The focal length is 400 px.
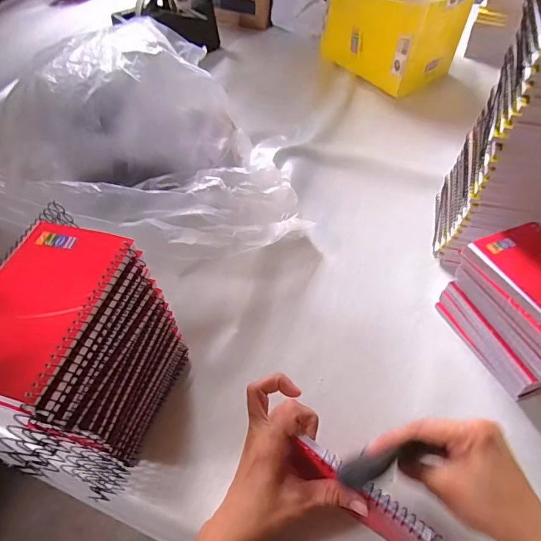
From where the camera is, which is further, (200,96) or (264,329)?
(200,96)

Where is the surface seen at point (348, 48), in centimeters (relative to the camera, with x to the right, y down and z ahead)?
(14.0, -40.0, 78.1)

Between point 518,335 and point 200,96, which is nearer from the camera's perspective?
point 518,335

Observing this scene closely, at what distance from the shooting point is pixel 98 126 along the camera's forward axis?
1.539 feet

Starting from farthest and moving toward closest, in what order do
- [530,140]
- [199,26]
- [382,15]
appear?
[199,26] > [382,15] > [530,140]

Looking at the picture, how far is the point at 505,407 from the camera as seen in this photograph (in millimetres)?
396

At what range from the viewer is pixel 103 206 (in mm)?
424

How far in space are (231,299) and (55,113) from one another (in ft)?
0.927

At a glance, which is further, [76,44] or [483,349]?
[76,44]

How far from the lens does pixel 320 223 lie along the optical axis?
1.880ft

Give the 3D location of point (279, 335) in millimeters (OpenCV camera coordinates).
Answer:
(10, 77, 453)

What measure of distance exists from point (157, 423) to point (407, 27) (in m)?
0.715

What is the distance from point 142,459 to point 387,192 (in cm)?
48.3

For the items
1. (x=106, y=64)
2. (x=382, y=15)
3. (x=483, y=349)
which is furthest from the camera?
(x=382, y=15)

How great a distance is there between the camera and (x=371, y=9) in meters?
0.716

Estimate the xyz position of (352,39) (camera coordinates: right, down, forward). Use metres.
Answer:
(0.144, -0.406, 0.764)

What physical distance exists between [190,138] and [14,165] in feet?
0.699

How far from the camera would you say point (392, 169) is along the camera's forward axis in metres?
0.637

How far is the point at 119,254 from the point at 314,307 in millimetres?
262

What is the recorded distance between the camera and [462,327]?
1.475ft

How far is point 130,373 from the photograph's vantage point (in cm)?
31.6

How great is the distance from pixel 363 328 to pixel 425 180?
28.1 centimetres

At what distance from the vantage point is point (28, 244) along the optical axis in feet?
0.940
